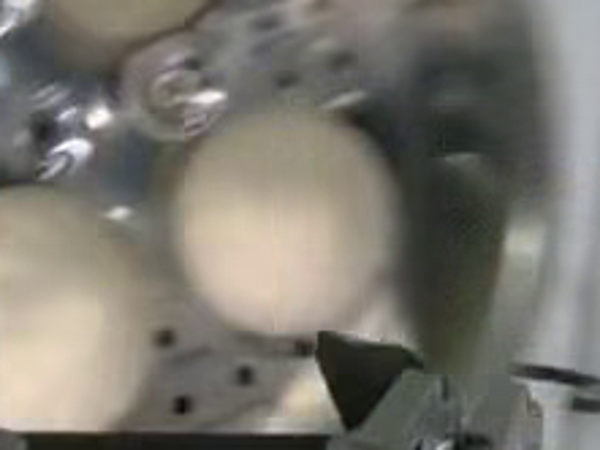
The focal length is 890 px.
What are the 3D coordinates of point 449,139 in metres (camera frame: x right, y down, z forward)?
(0.046, -0.028, 0.298)

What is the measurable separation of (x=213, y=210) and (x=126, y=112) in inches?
1.92

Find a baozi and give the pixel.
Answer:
(36, 302)

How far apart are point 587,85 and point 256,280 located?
1.211 ft

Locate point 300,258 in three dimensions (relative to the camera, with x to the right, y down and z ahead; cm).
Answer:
(-0.1, 1.0, 27.9)

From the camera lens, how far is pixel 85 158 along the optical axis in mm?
294

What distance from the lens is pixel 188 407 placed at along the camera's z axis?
30.5 centimetres

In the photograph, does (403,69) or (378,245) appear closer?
(378,245)

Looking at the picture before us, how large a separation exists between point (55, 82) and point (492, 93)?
14.1 centimetres

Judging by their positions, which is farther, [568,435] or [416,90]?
[568,435]

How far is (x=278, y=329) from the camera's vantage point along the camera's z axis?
29.2cm

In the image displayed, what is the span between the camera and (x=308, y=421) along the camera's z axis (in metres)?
0.31

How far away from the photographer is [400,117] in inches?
12.32

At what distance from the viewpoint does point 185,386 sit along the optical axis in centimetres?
30.4

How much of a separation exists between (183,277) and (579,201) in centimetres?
33.6

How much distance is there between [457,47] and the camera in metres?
0.30

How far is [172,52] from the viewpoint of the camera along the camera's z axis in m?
0.31

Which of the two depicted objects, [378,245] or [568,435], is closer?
[378,245]
